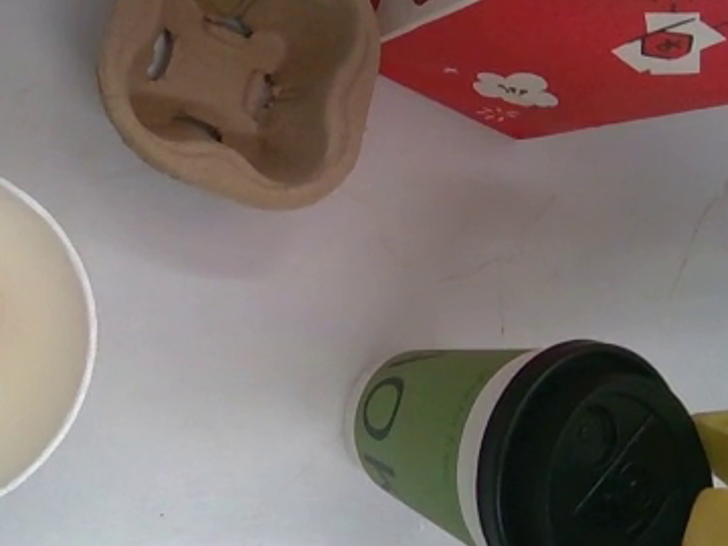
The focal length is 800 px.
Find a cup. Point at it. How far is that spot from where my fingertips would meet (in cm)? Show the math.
Where the fingertips would meet: at (283, 533), depth ≈ 9.4 cm
Cup: at (559, 451), depth ≈ 24.1 cm
Ahead = object depth − fingertip depth = 24.1 − 9.4 = 14.7 cm
Right of the fingertips ≈ 8.6 cm
Down from the fingertips ≈ 3.0 cm
Straight-line distance = √(ahead² + right² + down²) = √(14.7² + 8.6² + 3.0²) = 17.3 cm
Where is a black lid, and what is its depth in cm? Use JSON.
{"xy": [595, 466], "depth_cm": 24.6}
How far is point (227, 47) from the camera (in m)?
0.33
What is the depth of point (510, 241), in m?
0.40
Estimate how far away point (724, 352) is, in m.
0.47
